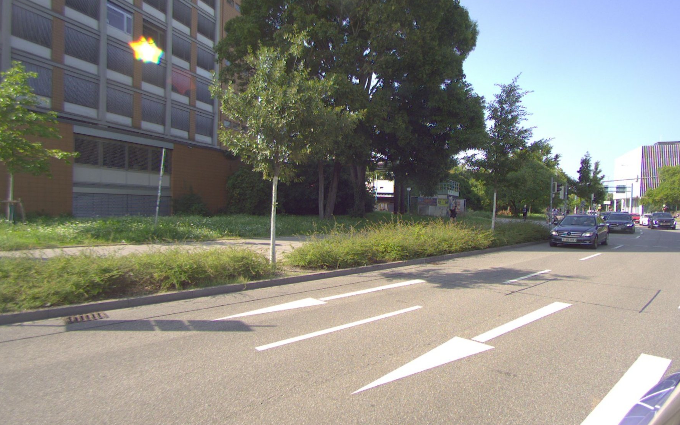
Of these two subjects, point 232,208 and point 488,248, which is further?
point 232,208

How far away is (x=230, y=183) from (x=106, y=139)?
871cm

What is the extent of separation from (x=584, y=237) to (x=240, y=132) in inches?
573

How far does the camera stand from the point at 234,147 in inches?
346

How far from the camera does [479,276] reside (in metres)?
8.79

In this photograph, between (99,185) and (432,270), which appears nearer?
(432,270)

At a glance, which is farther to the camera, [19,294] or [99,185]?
[99,185]

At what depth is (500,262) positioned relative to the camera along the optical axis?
11214 millimetres

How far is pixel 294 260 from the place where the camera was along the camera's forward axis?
9.33 m

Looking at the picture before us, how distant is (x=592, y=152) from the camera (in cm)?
3064

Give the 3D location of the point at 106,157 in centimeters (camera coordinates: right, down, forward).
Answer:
(-1262, -288, 2074)

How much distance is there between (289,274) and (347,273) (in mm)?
1519

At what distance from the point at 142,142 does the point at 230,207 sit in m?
7.43

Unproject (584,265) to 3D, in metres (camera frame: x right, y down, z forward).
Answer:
(6.83, 1.41, 10.62)

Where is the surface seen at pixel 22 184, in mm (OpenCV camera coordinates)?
(-14272, -1209, 17245)

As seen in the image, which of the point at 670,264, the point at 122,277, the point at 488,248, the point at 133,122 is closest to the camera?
the point at 122,277

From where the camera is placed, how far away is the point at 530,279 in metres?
8.45

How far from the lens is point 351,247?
9.95 meters

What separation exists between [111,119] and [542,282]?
121ft

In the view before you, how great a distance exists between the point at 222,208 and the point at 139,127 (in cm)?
1534

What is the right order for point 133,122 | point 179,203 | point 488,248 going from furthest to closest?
point 133,122 → point 179,203 → point 488,248

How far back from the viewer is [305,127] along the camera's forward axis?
29.9ft

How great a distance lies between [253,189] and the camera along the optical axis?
27.6m
